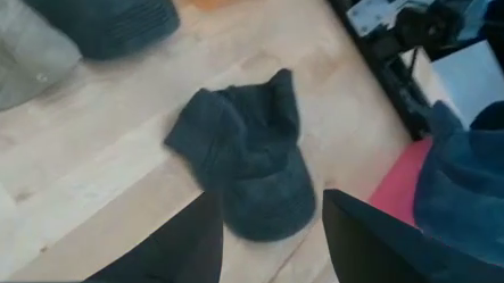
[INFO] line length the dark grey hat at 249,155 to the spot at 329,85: 0.24 meters.
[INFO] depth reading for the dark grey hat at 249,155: 0.40 meters.
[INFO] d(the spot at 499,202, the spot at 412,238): 0.44 meters.
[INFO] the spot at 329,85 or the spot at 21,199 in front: The spot at 21,199.
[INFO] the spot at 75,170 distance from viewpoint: 0.35 meters.
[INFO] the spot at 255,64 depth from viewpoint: 0.50 meters.
